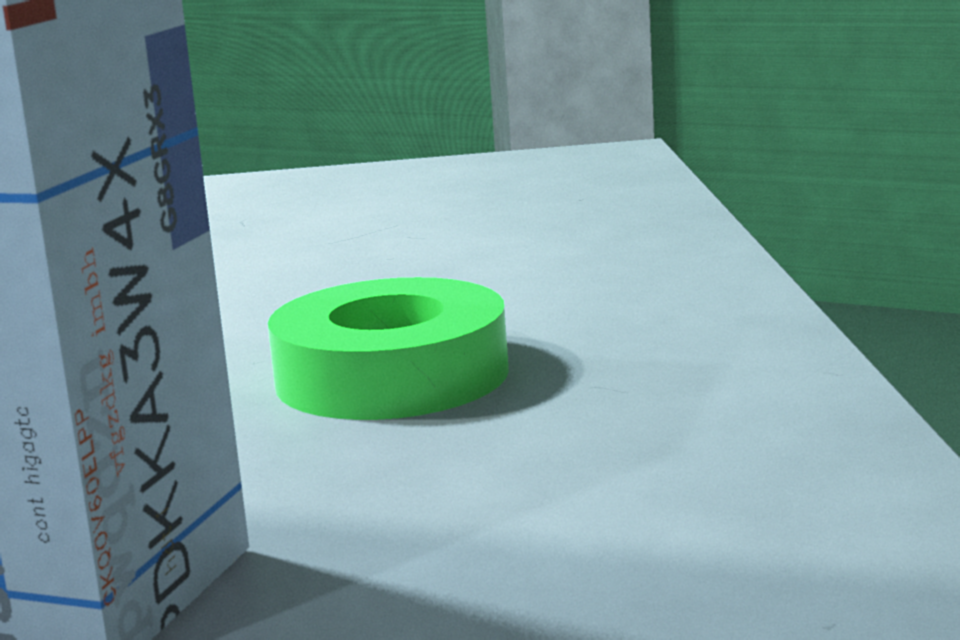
Question: Find the depth of pixel [179, 511].
[A] 0.59 metres [B] 0.32 metres
Answer: B

Question: Pixel [643, 620] or pixel [812, 226], farther from camera?
[A] pixel [812, 226] [B] pixel [643, 620]
Answer: A

Question: Which of pixel [209, 173] and pixel [504, 87] is at the greater distance from the camera?
[A] pixel [504, 87] [B] pixel [209, 173]
Answer: B

Question: What's the range from the camera to pixel [409, 153]?
[A] 10.13 metres [B] 3.32 metres [C] 17.70 metres [D] 5.80 metres
Answer: B

Question: Pixel [743, 219] — depth?
[A] 5.43 metres [B] 3.00 metres [C] 1.66 metres
Answer: B

